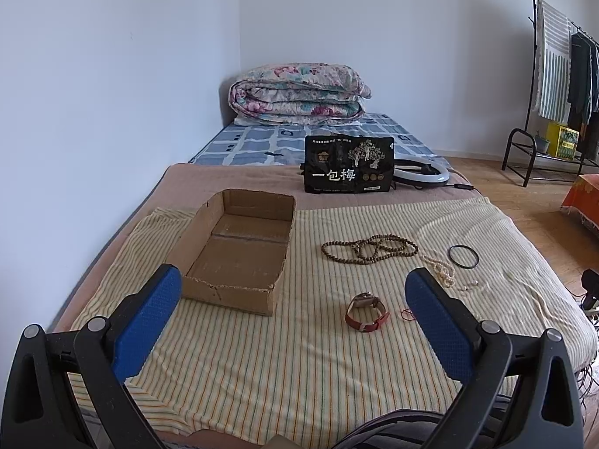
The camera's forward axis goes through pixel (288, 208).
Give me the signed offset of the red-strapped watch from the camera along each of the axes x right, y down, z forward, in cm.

(10.6, 15.6, 36.0)

